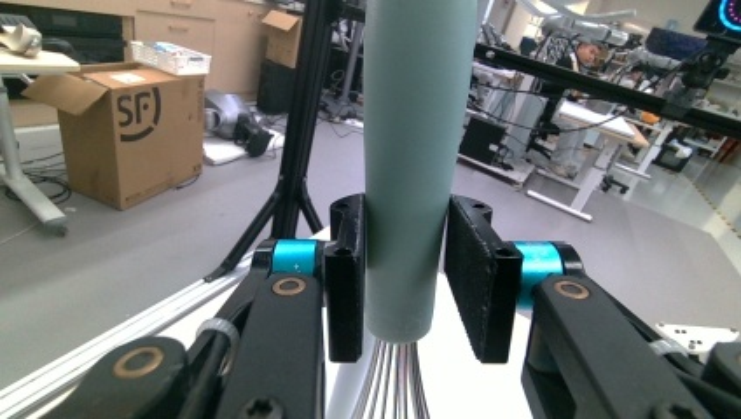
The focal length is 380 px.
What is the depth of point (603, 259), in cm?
234.9
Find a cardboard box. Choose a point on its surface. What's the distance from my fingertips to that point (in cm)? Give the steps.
Where the fingertips would meet: at (402, 234), depth ~ 11.4 cm
Cardboard box: at (130, 107), depth ~ 146.6 cm
Forward = object depth - fingertip depth = 146.6 - 11.4 = 135.2 cm
Right of the fingertips ~ -94.6 cm
Down from the fingertips ~ -40.6 cm
Total distance = sqrt(forward**2 + right**2 + down**2) = sqrt(135.2**2 + (-94.6)**2 + (-40.6)**2) = 169.9 cm
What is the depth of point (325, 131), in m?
3.16
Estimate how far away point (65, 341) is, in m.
1.06
